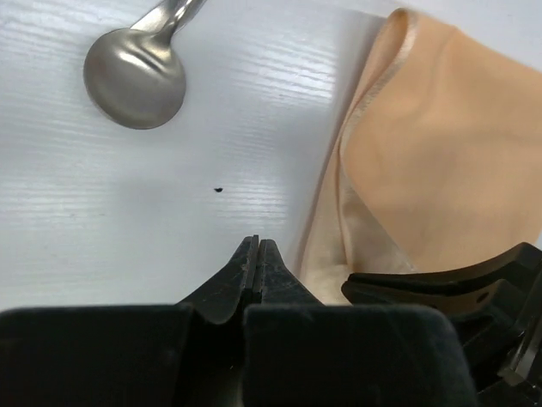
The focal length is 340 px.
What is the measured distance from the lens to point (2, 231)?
0.619 feet

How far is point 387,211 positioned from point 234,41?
171 mm

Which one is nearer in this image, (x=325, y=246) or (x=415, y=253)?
(x=325, y=246)

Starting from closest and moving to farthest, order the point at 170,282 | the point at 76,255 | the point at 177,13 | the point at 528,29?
the point at 177,13 < the point at 76,255 < the point at 170,282 < the point at 528,29

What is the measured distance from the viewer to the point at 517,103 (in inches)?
10.90

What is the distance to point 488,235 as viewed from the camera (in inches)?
12.54

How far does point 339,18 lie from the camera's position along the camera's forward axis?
8.15 inches

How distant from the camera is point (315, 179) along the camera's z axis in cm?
24.2

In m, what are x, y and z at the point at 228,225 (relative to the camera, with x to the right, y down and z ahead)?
(-0.029, 0.015, 0.232)

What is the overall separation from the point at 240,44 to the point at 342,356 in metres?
0.20

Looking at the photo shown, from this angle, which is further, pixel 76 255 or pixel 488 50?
pixel 488 50

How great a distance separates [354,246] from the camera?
0.897 ft

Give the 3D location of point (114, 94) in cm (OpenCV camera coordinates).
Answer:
(-7.7, -5.4, 16.4)

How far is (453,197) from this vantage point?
28.7cm

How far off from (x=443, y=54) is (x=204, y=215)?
0.20 metres

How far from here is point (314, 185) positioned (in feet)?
0.80

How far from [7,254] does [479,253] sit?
381mm

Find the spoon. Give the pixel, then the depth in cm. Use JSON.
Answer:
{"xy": [133, 78], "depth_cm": 16.6}
